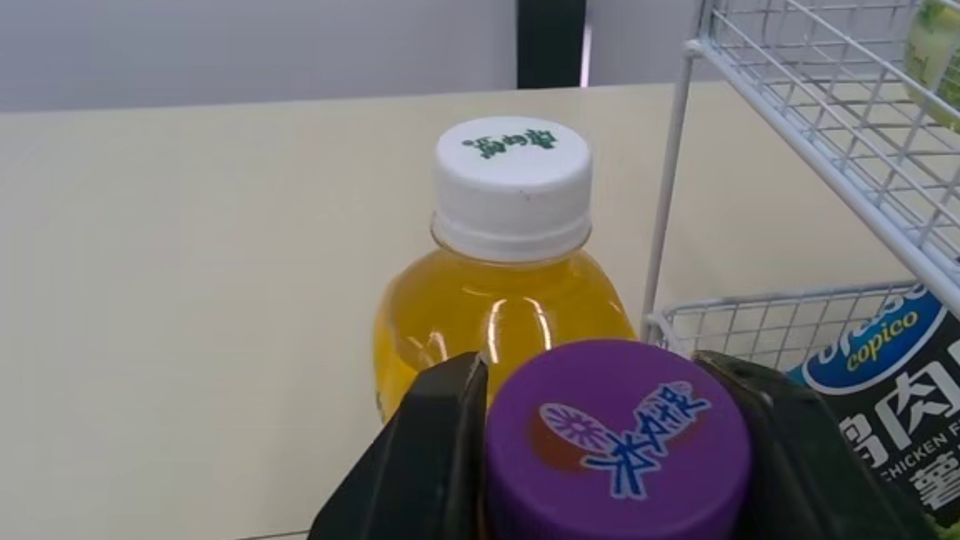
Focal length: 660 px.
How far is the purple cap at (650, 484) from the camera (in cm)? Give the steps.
Real size ≈ 2.6 cm
Opposite edges: (487, 481), (744, 487)
Size in pixels = √((744 − 487)² + (487 − 481)²) = 257 px
Depth = focal length × real size / size in pixels = 660 × 2.6 / 257 = 6.7 cm
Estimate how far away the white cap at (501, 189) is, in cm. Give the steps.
Real size ≈ 2.7 cm
Opposite edges: (435, 189), (590, 189)
Size in pixels = 590 − 435 = 155 px
Depth = focal length × real size / size in pixels = 660 × 2.7 / 155 = 11.5 cm
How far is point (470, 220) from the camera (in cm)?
11.3
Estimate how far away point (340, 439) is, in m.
0.264
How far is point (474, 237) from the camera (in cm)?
11.4
